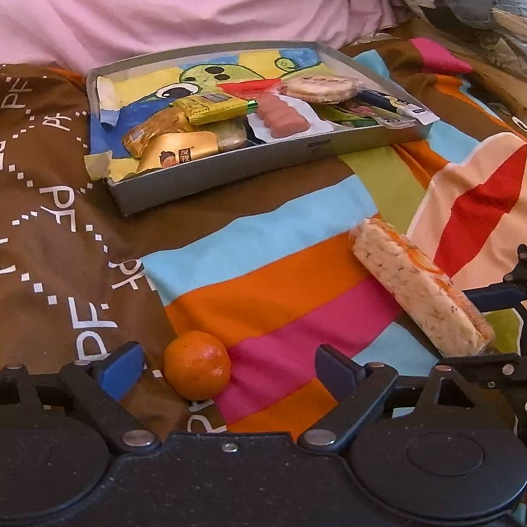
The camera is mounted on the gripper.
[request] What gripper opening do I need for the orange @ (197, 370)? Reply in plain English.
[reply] Maybe 1.3 in.
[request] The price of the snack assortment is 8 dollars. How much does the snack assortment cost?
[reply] The snack assortment costs 8 dollars.
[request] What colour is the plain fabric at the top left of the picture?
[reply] Pale pink
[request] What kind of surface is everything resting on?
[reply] Everything is resting on a colourful patterned fabric, like a bedspread or blanket.
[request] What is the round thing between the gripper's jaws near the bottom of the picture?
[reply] An orange citrus fruit
